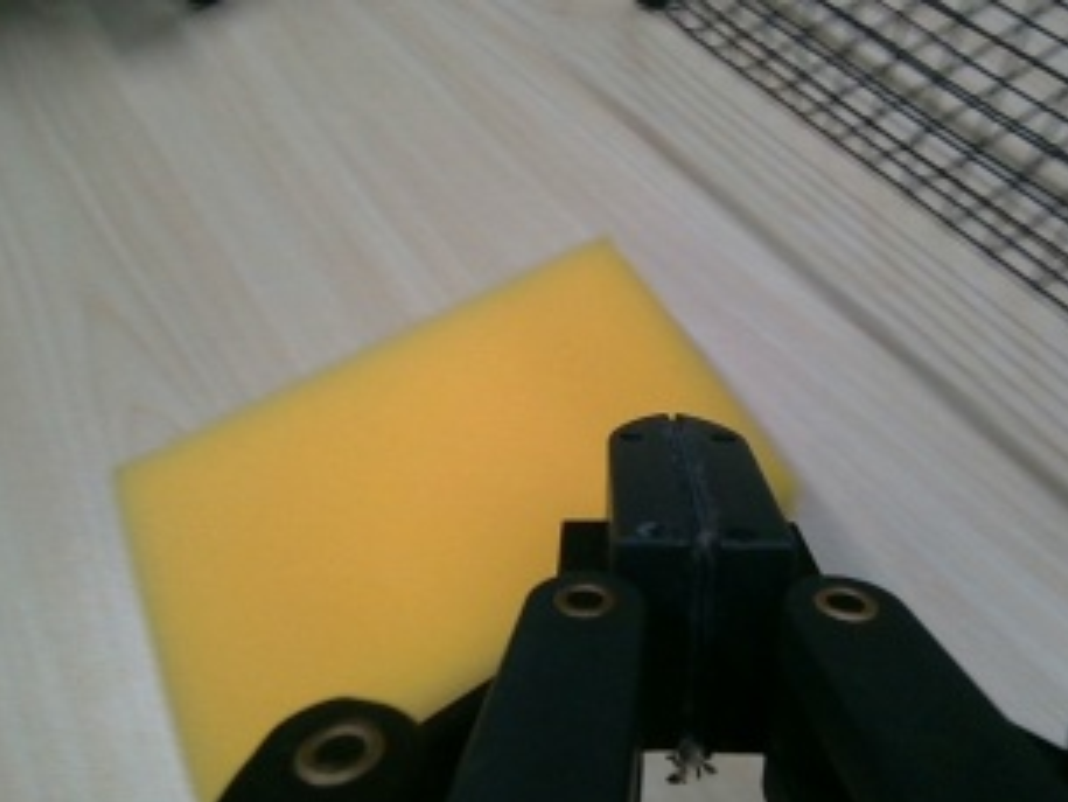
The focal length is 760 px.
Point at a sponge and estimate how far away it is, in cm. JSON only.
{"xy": [379, 527], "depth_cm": 16.2}
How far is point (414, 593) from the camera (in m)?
0.150
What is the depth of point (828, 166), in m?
0.203
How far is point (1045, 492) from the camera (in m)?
0.154
